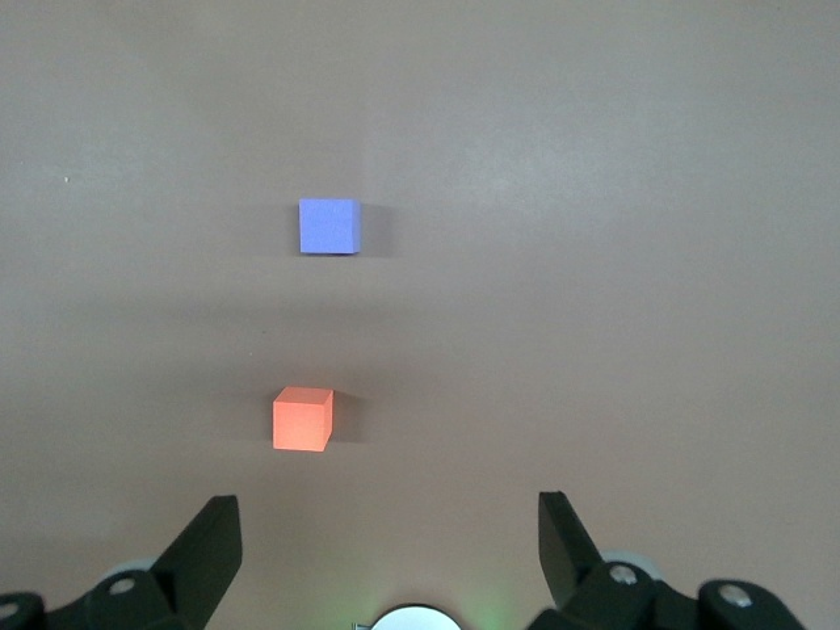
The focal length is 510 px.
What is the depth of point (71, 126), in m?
0.618
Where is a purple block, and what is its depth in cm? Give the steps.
Location: (328, 225)
Endpoints: (298, 227), (360, 227)
Size in the image = 360 - 298 = 62 px
Real size ≈ 6.9 cm
Distance = focal length × real size / size in the image = 510 × 6.9 / 62 = 56.8 cm
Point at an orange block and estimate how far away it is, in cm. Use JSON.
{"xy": [302, 419], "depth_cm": 61.3}
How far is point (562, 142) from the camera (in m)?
0.605
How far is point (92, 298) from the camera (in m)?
0.656
